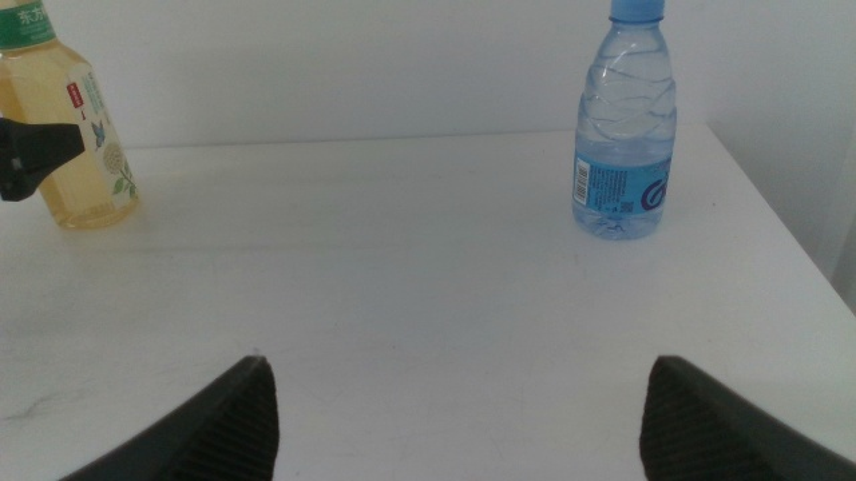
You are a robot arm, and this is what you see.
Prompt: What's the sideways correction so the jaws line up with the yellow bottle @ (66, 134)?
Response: It's 10.3 inches left.

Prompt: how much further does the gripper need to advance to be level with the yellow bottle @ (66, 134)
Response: 12.8 inches.

